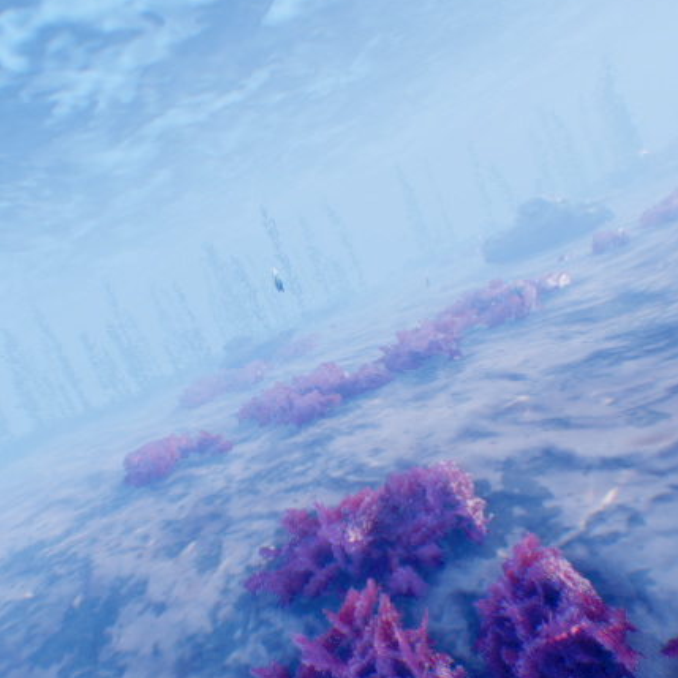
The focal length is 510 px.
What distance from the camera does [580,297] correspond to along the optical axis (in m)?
11.9

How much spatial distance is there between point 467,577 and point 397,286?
3059cm

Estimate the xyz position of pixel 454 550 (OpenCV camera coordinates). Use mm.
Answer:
(1095, 2076, 4986)

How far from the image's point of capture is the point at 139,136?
25.2m

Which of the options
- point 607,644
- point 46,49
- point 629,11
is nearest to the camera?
point 607,644

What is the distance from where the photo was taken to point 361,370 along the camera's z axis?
11.6 meters

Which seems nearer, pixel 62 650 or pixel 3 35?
pixel 62 650

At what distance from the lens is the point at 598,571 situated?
4184mm

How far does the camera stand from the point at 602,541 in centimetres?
435

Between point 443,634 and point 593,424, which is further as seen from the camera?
point 593,424

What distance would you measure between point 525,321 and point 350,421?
15.9 ft

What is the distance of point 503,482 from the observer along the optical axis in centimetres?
551

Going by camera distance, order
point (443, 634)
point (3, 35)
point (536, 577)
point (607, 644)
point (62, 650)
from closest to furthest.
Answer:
point (607, 644) → point (536, 577) → point (443, 634) → point (62, 650) → point (3, 35)

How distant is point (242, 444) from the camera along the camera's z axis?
1075cm

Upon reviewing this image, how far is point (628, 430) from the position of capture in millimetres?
5461

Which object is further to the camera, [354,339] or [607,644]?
[354,339]

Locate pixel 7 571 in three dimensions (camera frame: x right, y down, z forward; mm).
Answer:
(-6177, 4332, 8473)

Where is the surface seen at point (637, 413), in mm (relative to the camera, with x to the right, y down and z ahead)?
(3102, 811, 5744)

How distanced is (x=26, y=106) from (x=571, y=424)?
20.9 metres

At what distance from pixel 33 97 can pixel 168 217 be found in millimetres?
26665

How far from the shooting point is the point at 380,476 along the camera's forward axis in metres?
6.71

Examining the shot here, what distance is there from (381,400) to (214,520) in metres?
4.08

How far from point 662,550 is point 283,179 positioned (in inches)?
1970
